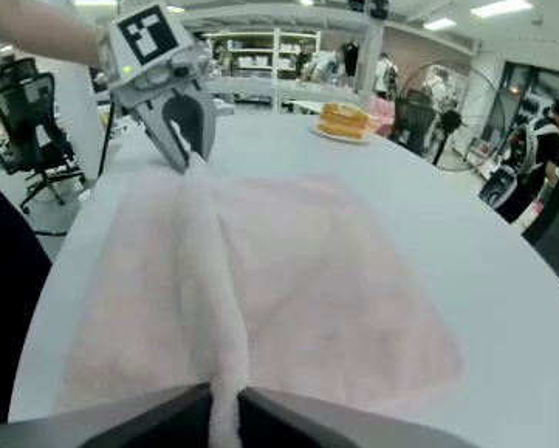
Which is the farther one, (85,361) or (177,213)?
(177,213)

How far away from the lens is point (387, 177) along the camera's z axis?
0.405m

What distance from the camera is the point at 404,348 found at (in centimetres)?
15.1

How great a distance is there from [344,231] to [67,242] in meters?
0.307

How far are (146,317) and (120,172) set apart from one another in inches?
12.11

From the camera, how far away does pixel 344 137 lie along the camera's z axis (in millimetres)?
550

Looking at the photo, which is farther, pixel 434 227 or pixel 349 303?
pixel 434 227

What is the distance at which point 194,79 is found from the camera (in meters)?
0.266

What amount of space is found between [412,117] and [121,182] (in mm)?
3393

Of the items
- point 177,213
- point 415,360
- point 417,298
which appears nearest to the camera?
point 415,360

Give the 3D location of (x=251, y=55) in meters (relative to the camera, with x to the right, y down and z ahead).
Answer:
(-0.450, -3.844, 4.867)

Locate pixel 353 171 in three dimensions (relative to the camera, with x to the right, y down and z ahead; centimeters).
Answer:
(12.5, -8.9, 40.2)

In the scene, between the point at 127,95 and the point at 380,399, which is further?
the point at 127,95

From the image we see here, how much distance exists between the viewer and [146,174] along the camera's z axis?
12.85 inches

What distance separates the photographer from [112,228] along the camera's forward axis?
217mm

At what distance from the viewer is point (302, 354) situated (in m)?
0.136

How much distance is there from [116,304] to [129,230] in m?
0.098

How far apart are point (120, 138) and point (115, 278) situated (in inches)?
90.13

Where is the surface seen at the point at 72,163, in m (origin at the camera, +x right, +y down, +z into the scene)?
(-2.155, -0.766, 1.894)

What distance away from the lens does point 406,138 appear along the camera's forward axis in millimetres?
2963

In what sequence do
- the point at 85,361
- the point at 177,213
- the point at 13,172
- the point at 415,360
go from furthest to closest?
1. the point at 13,172
2. the point at 177,213
3. the point at 415,360
4. the point at 85,361

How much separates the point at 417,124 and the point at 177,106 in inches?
131.20

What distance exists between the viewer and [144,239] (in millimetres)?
205
